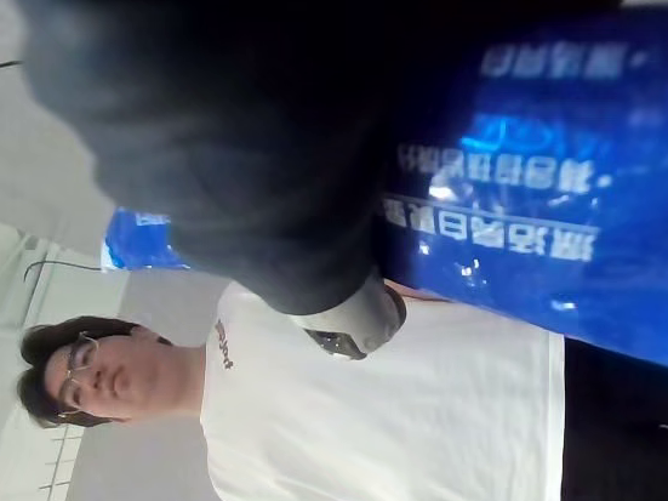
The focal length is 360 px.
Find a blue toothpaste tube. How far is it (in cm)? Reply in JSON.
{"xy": [578, 214], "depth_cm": 6.3}
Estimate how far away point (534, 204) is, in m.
0.065
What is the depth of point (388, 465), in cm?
49.7
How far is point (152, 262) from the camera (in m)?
0.127
